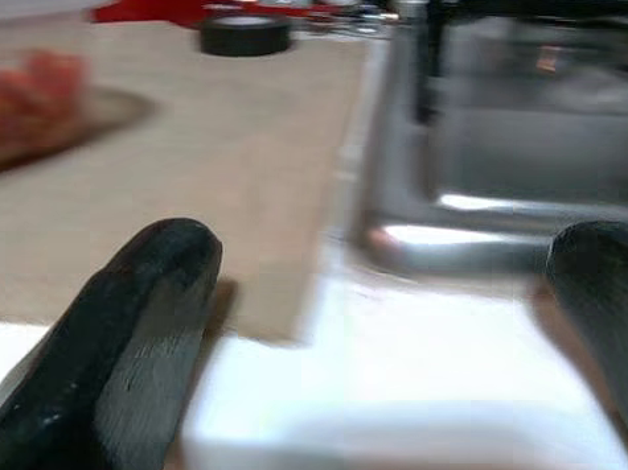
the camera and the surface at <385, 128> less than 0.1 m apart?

no

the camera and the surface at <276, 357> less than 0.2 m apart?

yes

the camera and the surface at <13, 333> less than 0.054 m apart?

no

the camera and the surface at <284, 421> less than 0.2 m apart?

yes

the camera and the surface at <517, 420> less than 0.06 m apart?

no

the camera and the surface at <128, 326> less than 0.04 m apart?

no

